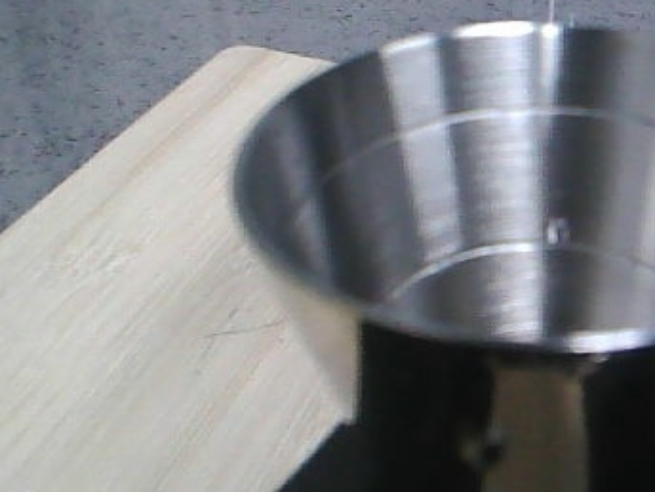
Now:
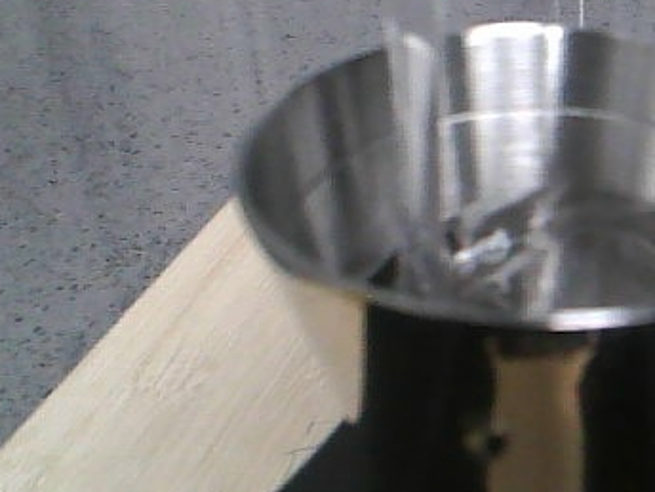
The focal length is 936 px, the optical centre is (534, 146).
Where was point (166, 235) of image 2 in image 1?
[101, 129]
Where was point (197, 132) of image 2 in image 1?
[143, 33]
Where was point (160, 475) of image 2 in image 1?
[71, 349]
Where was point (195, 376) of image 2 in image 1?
[117, 258]
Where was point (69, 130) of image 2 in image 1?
[9, 22]
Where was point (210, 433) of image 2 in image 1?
[127, 313]
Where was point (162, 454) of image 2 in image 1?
[75, 330]
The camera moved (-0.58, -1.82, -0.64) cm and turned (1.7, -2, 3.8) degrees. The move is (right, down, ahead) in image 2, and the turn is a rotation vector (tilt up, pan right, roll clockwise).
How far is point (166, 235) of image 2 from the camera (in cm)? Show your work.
In image 1: (101, 129)
Lens distortion: small
Without the rotation = (101, 129) rotated by (-1.7, 2, -3.8) degrees = (141, 184)
Shift in y = 184 - 235 = -51 px
Pixels from centre = 184 - 146 = 38 px
Depth = (focal length * move down - pixels from centre * move ahead) / shift = (936 * (-1.82) - 38 * (-0.64)) / (-51) = (-1703.52 - (-24.32)) / (-51) = -1679.2 / (-51) = 32.9 cm
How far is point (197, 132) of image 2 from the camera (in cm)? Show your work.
In image 1: (143, 33)
Lens distortion: small
Without the rotation = (143, 33) rotated by (-1.7, 2, -3.8) degrees = (176, 87)
Shift in y = 87 - 132 = -45 px
Pixels from centre = 87 - 146 = -59 px
Depth = (focal length * move down - pixels from centre * move ahead) / shift = (936 * (-1.82) - (-59) * (-0.64)) / (-45) = (-1703.52 - 37.76) / (-45) = -1741.28 / (-45) = 38.7 cm
